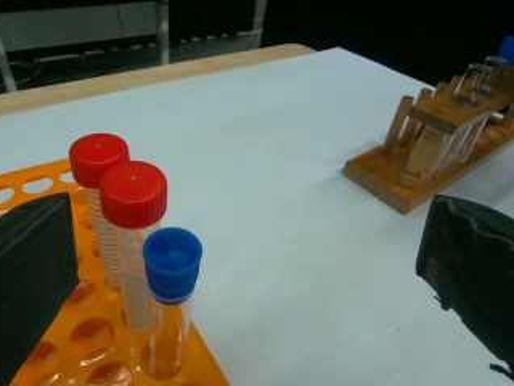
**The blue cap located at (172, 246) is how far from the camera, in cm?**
The camera is 10 centimetres from the blue cap located at (172, 246).

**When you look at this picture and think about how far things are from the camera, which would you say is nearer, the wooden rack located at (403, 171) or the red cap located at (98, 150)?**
Pretty sure it's the red cap.

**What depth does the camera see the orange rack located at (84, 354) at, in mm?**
Roughly 141 millimetres.

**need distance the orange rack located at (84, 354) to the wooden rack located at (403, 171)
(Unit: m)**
That's roughly 0.27 metres.

